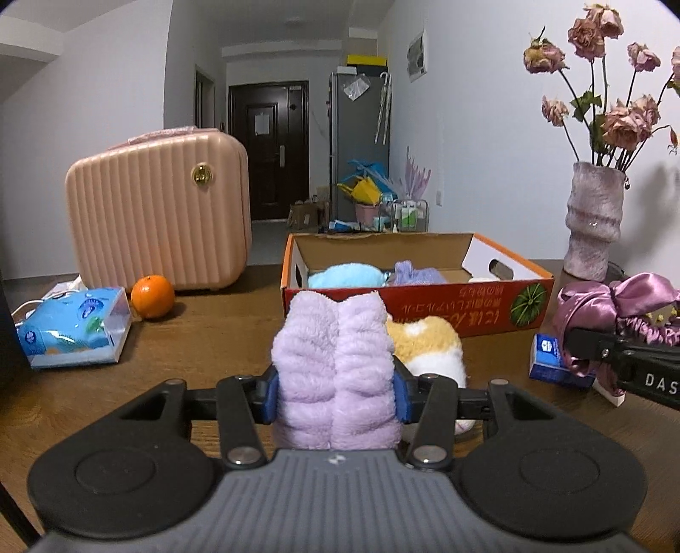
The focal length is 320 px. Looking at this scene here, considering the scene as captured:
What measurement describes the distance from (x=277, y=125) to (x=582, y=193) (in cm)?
449.4

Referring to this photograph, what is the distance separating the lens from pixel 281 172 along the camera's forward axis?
446.4cm

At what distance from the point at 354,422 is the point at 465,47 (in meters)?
1.795

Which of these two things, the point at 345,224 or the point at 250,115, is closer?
the point at 345,224

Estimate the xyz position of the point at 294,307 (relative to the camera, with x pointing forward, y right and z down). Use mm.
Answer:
(155, -22, 11)

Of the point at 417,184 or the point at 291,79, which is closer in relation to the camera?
the point at 417,184

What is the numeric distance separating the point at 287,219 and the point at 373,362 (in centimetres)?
463.5

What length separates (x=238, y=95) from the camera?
3.909m

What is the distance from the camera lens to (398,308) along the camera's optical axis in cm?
31.8

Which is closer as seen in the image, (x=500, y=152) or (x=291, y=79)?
(x=500, y=152)

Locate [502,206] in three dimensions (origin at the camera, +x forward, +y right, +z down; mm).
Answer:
(1182, 689, -326)

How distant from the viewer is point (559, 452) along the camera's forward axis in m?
0.050

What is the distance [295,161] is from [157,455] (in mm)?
4791

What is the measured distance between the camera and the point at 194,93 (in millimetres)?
2714

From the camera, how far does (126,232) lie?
39.1cm

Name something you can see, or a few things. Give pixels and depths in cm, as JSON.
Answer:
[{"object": "orange-and-white plush toy", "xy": [429, 345], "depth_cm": 24.2}, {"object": "open red cardboard box", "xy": [425, 306], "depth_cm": 32.0}, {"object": "fluffy lilac headband", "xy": [335, 366], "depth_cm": 12.9}, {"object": "small blue carton", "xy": [548, 355], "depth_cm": 25.9}, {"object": "pink ribbed suitcase", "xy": [157, 213], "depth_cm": 39.2}, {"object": "blue tissue pack", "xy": [72, 328], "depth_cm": 25.5}]

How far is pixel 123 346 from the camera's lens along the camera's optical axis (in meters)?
0.315

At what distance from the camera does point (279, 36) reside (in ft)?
10.718
